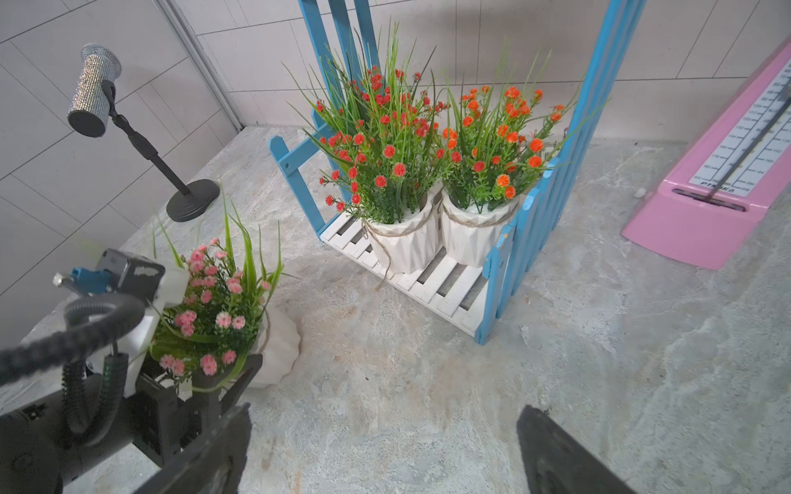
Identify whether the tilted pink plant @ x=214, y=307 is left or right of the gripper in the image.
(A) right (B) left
(B) left
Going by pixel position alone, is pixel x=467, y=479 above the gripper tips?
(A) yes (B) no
(B) no
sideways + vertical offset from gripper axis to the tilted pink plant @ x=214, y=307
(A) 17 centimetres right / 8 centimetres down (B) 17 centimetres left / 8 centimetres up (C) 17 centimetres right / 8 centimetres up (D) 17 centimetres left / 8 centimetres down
(D) 17 centimetres left / 8 centimetres down
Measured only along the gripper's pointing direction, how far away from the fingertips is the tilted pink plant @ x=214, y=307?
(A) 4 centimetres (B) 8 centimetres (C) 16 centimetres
(C) 16 centimetres
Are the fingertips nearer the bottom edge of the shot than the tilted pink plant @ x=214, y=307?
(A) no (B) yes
(B) yes
